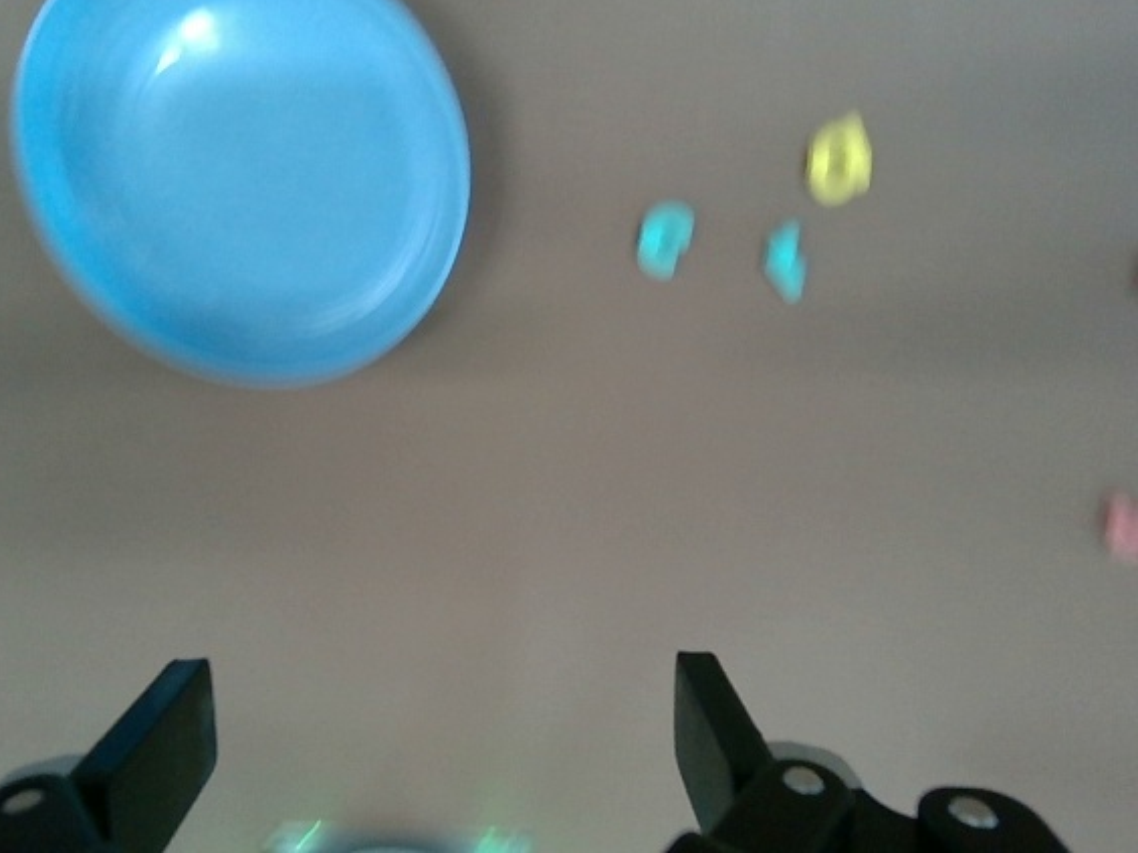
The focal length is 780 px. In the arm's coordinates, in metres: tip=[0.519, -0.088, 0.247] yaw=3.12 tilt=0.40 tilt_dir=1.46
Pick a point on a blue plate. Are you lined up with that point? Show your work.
Blue plate: pixel (239, 128)
Where the gripper would land: (494, 268)
Error right in the image ≈ -0.114 m
Error up in the image ≈ 0.070 m
Image right, in the arm's axes = (cos(yaw), sin(yaw)) = (cos(3.12), sin(3.12)) = (-1.000, 0.022)
Image up, in the arm's axes = (-sin(yaw), cos(yaw)) = (-0.022, -1.000)
Move = error right × image right + error up × image up = -0.114 × (-1.000, 0.022) + 0.070 × (-0.022, -1.000) = (0.112, -0.073) m
New position = tip + move = (0.519, -0.088) + (0.112, -0.073) = (0.631, -0.161) m
Distance to move = √(0.112² + (-0.073)²) = 0.134 m
Lined up (within 0.02 m)? 0.134 ≥ 0.02, so no
